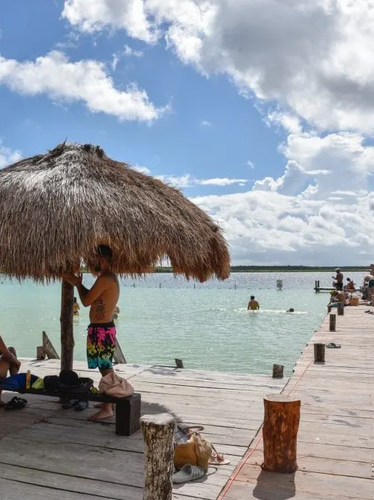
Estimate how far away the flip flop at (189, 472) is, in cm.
387.7
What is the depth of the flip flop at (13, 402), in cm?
579.7
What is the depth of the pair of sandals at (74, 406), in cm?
583.6
